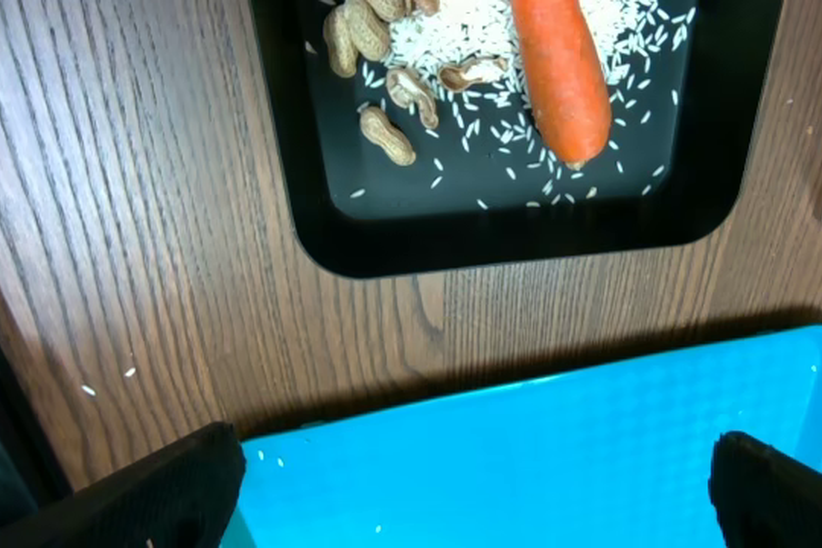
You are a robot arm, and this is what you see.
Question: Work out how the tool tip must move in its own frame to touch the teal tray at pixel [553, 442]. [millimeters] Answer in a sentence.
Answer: It's 48 mm to the right, 162 mm down and 166 mm forward in the gripper's frame.

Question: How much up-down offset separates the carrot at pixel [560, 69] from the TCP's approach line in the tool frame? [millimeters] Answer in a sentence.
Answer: That's 60 mm up, gripper frame.

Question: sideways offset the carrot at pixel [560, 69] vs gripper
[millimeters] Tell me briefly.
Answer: Around 32 mm to the right.

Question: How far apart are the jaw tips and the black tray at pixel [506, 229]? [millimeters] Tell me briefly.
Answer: My estimate: 148 mm.

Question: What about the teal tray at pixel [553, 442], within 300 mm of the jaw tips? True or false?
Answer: True.

